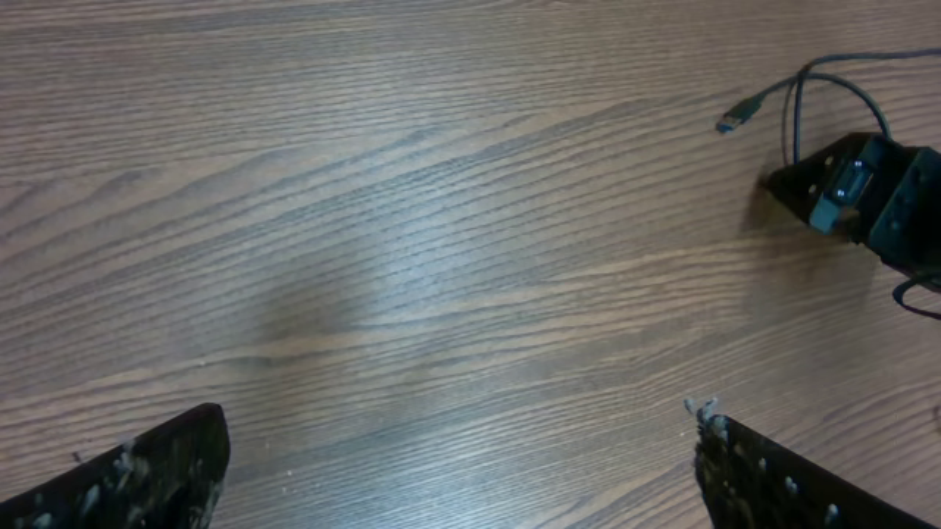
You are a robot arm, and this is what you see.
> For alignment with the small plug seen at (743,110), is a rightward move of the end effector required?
Yes
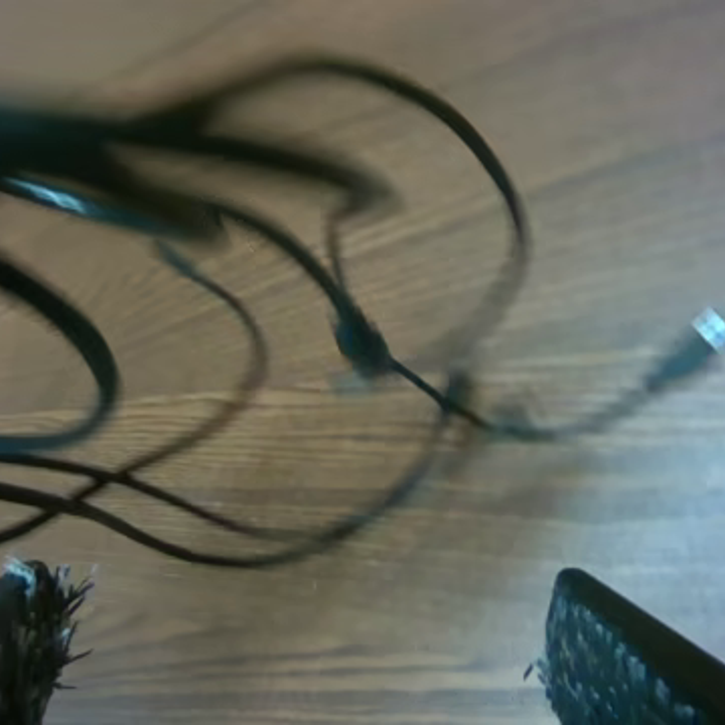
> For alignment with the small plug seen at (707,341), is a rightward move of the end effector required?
Yes
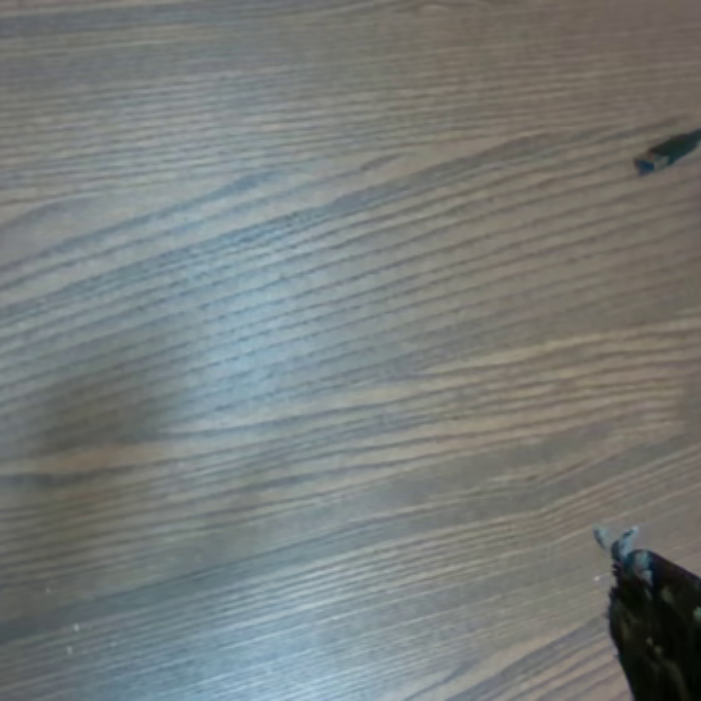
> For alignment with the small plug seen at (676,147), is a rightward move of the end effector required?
Yes
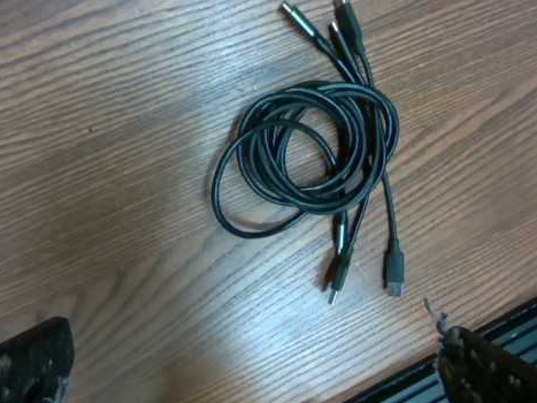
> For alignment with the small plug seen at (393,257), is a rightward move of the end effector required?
Yes
